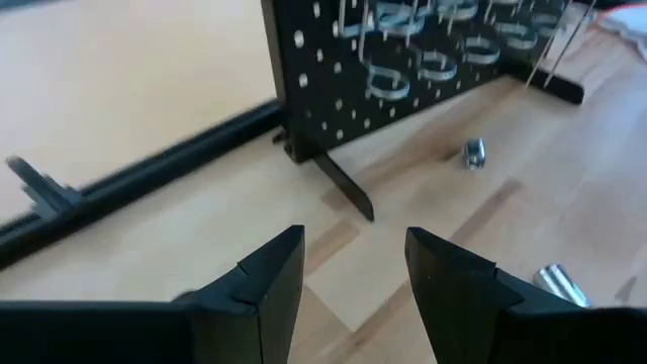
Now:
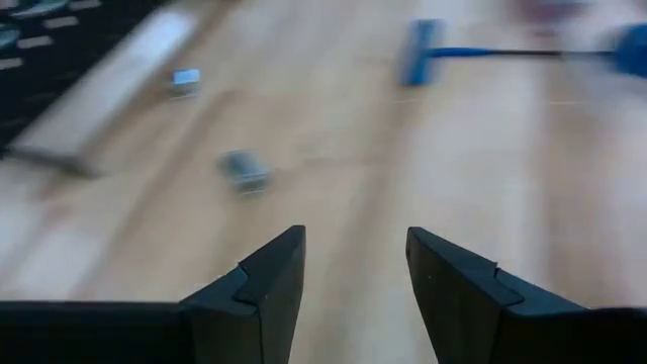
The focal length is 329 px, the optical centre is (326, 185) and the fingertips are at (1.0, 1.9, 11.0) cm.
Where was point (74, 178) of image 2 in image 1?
[355, 207]
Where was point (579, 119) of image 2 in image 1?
out of view
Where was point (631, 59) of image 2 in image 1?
out of view
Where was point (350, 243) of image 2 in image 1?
out of view
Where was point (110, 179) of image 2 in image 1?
[383, 225]
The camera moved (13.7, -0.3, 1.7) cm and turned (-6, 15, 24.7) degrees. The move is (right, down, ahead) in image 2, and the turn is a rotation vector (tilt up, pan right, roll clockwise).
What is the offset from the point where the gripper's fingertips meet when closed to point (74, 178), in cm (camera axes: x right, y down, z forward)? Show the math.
Same point in image 1: (355, 207)
Lens distortion: small
With the camera's turn undone = (355, 207) rotated by (6, -15, -24.7) degrees = (270, 178)
Shift in x = 270 − 74 = 196 px
Pixels from centre = 270 − 326 = -56 px
Depth = (focal length × move right − pixels from centre × move ahead) / shift = (329 × 13.7 − (-56) × 1.7) / 196 = (4507.3 − (-95.2)) / 196 = 4602.5 / 196 = 23.5 cm
Right of the camera ≈ -18.3 cm
Down from the camera ≈ -0.5 cm
Offset = (right, down, depth) − fingertips = (-18.3, -0.5, 23.5) − (1.0, 1.9, 11.0) = (-19.3, -2.4, 12.5) cm
Would the fingertips close on that exact spot? no
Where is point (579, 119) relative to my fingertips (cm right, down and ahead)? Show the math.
Same point in image 1: out of view, so can't triangulate
Depth ≈ 18.5 cm
Right of the camera ≈ 14.5 cm
Down from the camera ≈ -3.7 cm
Offset = (right, down, depth) − fingertips = (14.5, -3.7, 18.5) − (1.0, 1.9, 11.0) = (13.5, -5.6, 7.5) cm
Would the fingertips close on that exact spot? no
